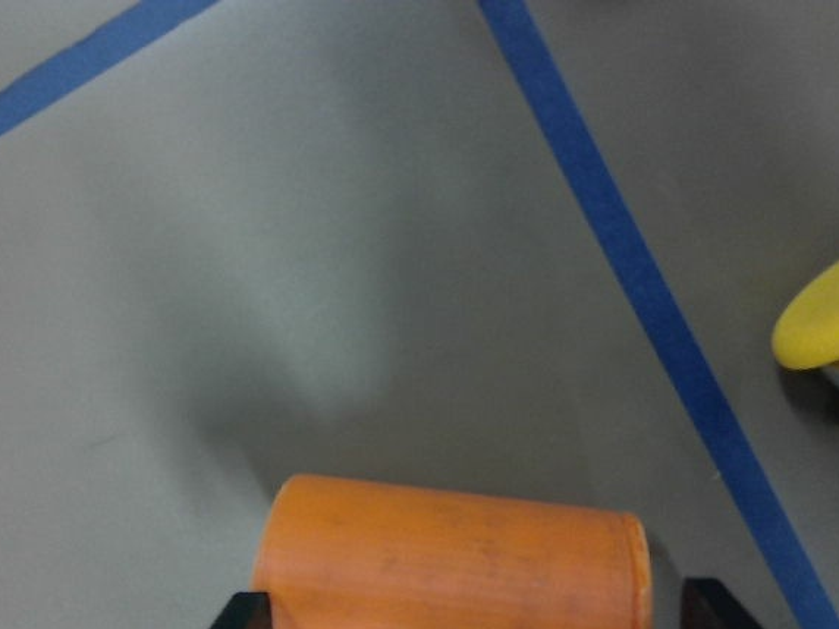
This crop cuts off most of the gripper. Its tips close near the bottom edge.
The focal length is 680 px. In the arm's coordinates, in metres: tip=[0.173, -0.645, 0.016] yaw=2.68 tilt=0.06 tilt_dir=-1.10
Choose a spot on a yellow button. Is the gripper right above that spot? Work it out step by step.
Yellow button: at (830, 321)
Where the gripper would land: (468, 598)
Error right in the image ≈ 0.075 m
Error up in the image ≈ 0.064 m
Image right, in the arm's axes = (cos(yaw), sin(yaw)) = (cos(2.68), sin(2.68)) = (-0.895, 0.445)
Image up, in the arm's axes = (-sin(yaw), cos(yaw)) = (-0.445, -0.895)
Move = error right × image right + error up × image up = 0.075 × (-0.895, 0.445) + 0.064 × (-0.445, -0.895) = (-0.096, -0.024) m
Target = tip + move = (0.173, -0.645) + (-0.096, -0.024) = (0.077, -0.669) m
Distance to move = √((-0.096)² + (-0.024)²) = 0.099 m
Lined up (within 0.02 m)? 0.099 ≥ 0.02, so no
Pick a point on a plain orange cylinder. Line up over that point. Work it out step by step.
Plain orange cylinder: at (423, 594)
Where the gripper would land: (468, 598)
Error right in the image ≈ -0.009 m
Error up in the image ≈ 0.010 m
Image right, in the arm's axes = (cos(yaw), sin(yaw)) = (cos(2.68), sin(2.68)) = (-0.895, 0.445)
Image up, in the arm's axes = (-sin(yaw), cos(yaw)) = (-0.445, -0.895)
Move = error right × image right + error up × image up = -0.009 × (-0.895, 0.445) + 0.010 × (-0.445, -0.895) = (0.004, -0.013) m
Target = tip + move = (0.173, -0.645) + (0.004, -0.013) = (0.177, -0.658) m
Distance to move = √(0.004² + (-0.013)²) = 0.014 m
Already lined up (within 0.02 m)? 0.014 < 0.02, so yes
